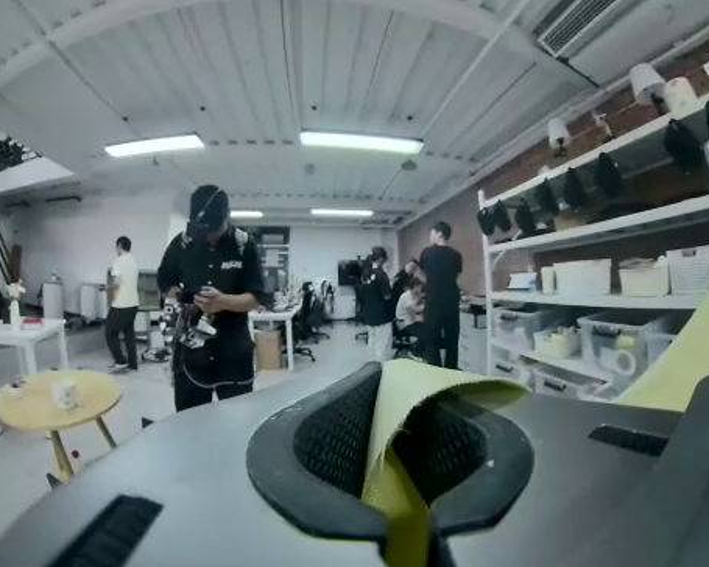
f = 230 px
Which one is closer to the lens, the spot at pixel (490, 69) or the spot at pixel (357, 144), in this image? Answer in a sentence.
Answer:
That would be the spot at pixel (490, 69).
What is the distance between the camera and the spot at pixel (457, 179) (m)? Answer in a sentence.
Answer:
It's roughly 3.23 m from the lens.
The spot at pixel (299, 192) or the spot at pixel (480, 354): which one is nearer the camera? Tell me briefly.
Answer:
The spot at pixel (480, 354), I think.
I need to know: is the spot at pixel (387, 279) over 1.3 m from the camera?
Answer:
yes
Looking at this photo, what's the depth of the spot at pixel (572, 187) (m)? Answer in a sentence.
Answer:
The spot at pixel (572, 187) sits about 0.97 m away.
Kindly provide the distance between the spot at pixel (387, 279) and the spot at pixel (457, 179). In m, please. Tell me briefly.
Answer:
Approximately 2.14 m.
